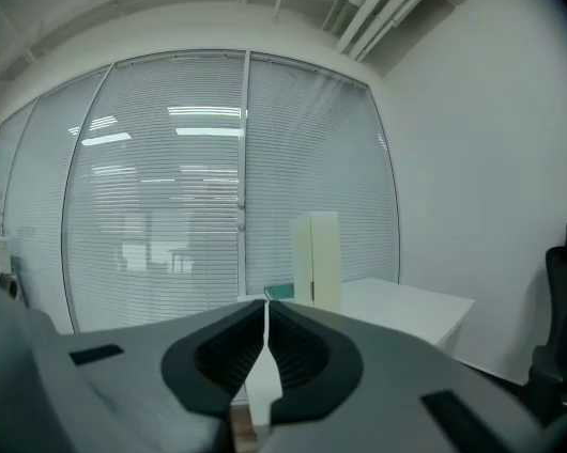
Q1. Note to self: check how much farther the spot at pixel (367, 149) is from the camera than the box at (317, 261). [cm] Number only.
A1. 72.6

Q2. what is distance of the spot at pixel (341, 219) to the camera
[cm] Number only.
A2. 92.7

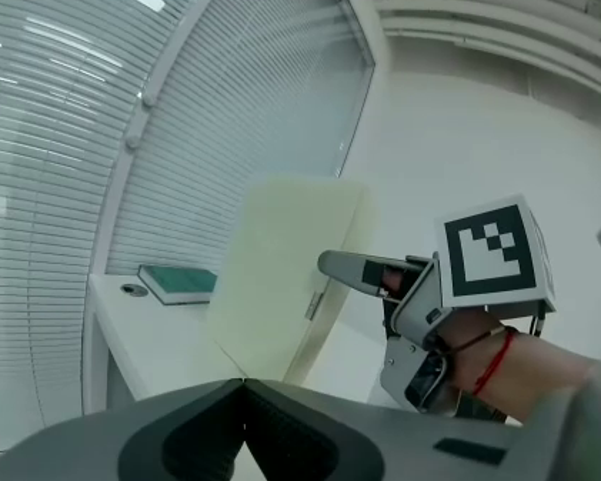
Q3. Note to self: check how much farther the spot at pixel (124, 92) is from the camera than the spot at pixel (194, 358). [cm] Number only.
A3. 6.1

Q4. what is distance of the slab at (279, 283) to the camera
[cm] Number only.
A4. 29.4

